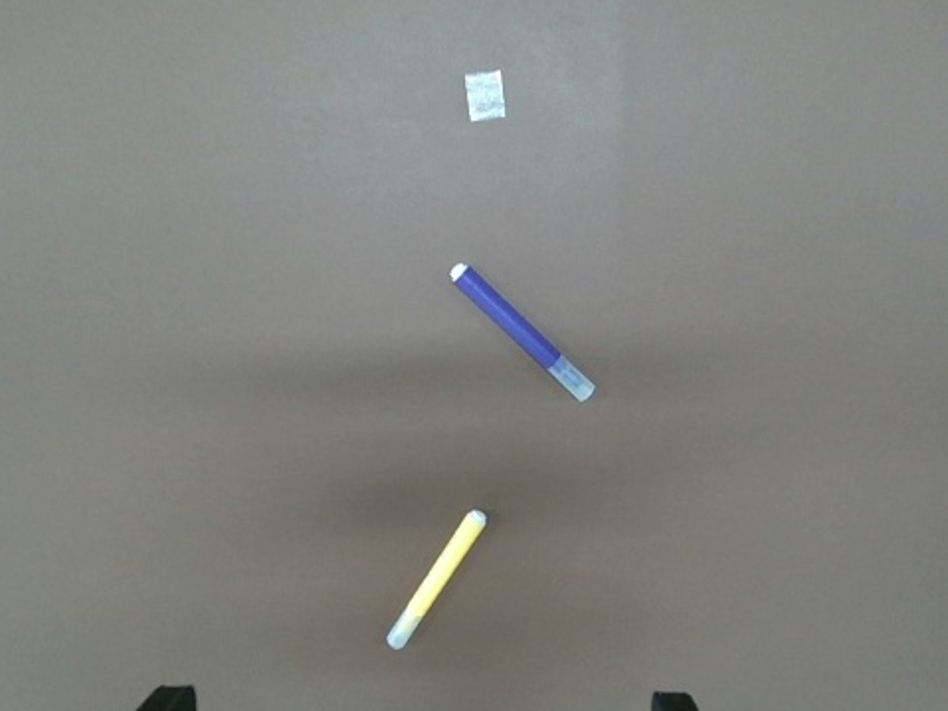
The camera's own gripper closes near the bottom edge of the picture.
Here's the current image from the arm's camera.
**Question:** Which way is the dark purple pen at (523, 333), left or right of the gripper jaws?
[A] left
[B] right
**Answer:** [B]

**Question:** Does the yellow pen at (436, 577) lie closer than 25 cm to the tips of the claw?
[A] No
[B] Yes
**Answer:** [A]

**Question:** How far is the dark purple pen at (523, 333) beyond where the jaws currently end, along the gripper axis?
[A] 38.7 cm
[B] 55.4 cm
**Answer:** [A]

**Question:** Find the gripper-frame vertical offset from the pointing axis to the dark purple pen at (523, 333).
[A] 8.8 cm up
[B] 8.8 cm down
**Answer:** [A]

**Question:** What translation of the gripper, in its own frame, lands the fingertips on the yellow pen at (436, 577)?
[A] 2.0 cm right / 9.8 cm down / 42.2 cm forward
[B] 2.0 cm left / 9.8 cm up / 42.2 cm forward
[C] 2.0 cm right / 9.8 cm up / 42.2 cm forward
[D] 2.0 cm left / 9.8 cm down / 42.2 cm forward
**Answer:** [D]

